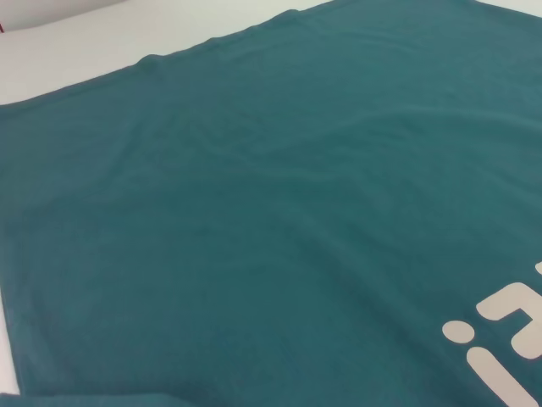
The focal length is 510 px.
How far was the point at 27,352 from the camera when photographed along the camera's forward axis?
26.7 cm

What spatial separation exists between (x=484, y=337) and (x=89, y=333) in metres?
0.191

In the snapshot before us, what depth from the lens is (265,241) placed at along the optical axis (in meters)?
0.306

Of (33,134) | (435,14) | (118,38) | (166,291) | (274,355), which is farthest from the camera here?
(118,38)

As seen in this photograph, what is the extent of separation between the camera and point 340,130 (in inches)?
15.62

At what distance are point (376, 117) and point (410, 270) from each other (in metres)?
0.171

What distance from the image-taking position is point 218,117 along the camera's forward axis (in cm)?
44.6

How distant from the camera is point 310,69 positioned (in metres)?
0.499

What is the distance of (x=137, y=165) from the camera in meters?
0.400

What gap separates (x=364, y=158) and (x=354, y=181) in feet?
0.098

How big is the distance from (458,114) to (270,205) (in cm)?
16.5

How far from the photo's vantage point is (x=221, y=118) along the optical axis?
444mm

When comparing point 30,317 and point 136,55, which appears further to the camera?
point 136,55

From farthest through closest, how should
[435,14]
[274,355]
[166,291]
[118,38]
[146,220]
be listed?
[118,38] → [435,14] → [146,220] → [166,291] → [274,355]

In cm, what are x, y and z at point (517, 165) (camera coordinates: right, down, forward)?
(15.8, -2.6, 32.7)

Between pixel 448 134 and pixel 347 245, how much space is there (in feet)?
0.442

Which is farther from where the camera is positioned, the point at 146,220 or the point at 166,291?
the point at 146,220

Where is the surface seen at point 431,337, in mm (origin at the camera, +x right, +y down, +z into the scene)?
(74, 59, 233)

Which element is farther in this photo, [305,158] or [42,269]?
[305,158]

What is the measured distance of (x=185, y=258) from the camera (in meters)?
0.304

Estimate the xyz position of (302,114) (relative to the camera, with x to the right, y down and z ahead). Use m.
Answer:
(0.031, -0.077, 0.428)

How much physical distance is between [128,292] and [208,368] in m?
0.075

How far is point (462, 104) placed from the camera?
1.307 feet
